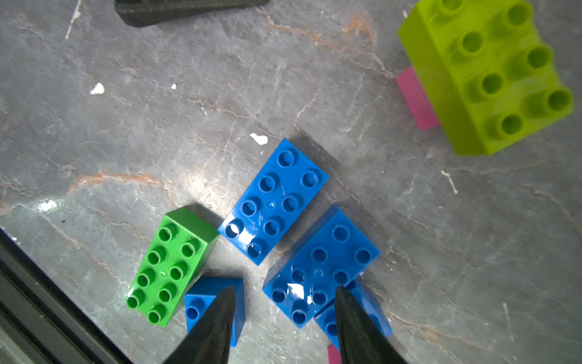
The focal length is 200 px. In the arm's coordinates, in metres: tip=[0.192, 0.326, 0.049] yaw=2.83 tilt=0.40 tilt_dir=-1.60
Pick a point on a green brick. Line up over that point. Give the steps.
Green brick: pixel (172, 268)
Where the gripper would land: (291, 277)
Error right in the picture ≈ -0.071 m
Error up in the picture ≈ 0.000 m
Picture right, in the arm's axes = (cos(yaw), sin(yaw)) = (cos(2.83), sin(2.83)) = (-0.952, 0.307)
Picture up, in the arm's axes = (-sin(yaw), cos(yaw)) = (-0.307, -0.952)
Move = error right × picture right + error up × picture up = -0.071 × (-0.952, 0.307) + 0.000 × (-0.307, -0.952) = (0.068, -0.022) m
Target = tip + move = (0.192, 0.326) + (0.068, -0.022) = (0.260, 0.304) m
Distance to move = √(0.068² + (-0.022)²) = 0.071 m
Lined up already (within 0.02 m)? 0.071 ≥ 0.02, so no
